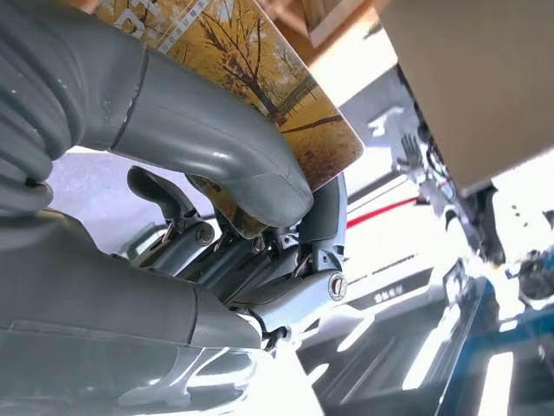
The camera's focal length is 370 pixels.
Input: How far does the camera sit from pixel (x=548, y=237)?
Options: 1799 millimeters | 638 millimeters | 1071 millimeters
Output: 1799 millimeters
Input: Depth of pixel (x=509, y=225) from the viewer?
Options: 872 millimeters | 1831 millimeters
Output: 1831 millimeters
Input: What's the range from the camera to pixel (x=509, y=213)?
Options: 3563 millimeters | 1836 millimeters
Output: 1836 millimeters
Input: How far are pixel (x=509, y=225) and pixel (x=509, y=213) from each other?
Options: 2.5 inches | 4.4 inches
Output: 2.5 inches
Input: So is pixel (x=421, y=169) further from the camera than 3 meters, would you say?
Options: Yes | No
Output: No
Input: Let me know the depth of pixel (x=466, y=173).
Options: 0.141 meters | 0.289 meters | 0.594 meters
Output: 0.289 meters
